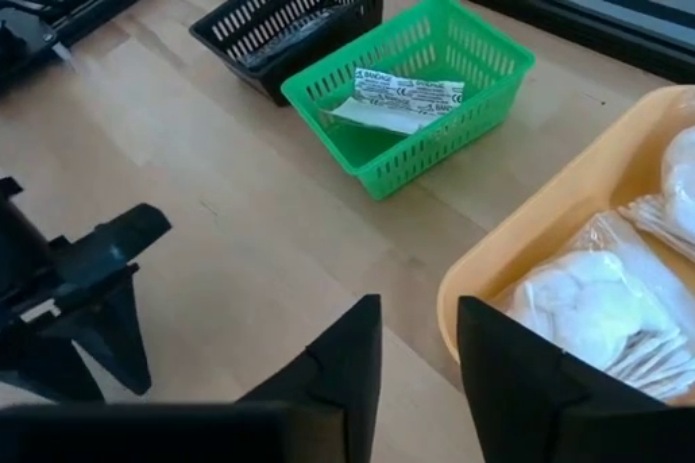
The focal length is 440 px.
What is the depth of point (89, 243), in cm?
22.7
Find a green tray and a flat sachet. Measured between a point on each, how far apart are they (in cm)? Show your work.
Green tray: pixel (486, 61), depth ≈ 34.0 cm
Flat sachet: pixel (397, 100), depth ≈ 34.3 cm
Difference across the image ≈ 7.5 cm
Depth difference = 34.3 - 34.0 = 0.3 cm
Distance = √(difference across the image² + depth difference²) = √(7.5² + 0.3²) = 7.5 cm
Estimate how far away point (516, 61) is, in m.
0.311
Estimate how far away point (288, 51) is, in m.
0.354
